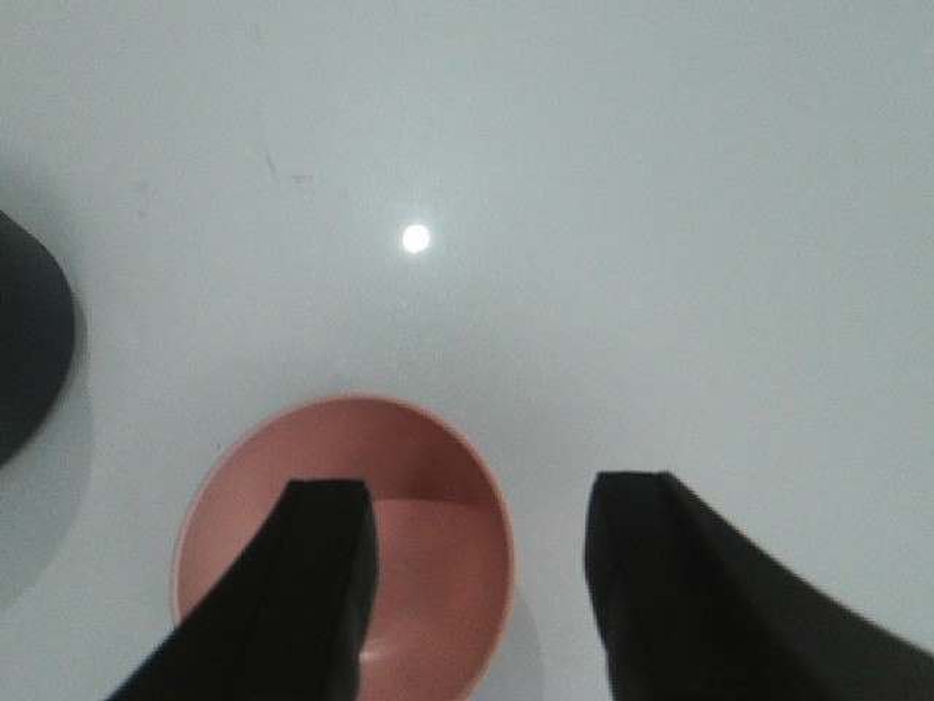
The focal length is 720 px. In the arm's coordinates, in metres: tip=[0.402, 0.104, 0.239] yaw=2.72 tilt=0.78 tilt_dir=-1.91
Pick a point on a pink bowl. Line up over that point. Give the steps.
Pink bowl: at (442, 522)
Where the gripper would land: (523, 610)
Error right in the image ≈ -0.032 m
Error up in the image ≈ 0.035 m
Image right, in the arm's axes = (cos(yaw), sin(yaw)) = (cos(2.72), sin(2.72)) = (-0.912, 0.409)
Image up, in the arm's axes = (-sin(yaw), cos(yaw)) = (-0.409, -0.912)
Move = error right × image right + error up × image up = -0.032 × (-0.912, 0.409) + 0.035 × (-0.409, -0.912) = (0.015, -0.045) m
New position = tip + move = (0.402, 0.104) + (0.015, -0.045) = (0.417, 0.059) m
Length of the move = √(0.015² + (-0.045)²) = 0.047 m
Lined up to begin with (within 0.02 m)? 0.047 ≥ 0.02, so no
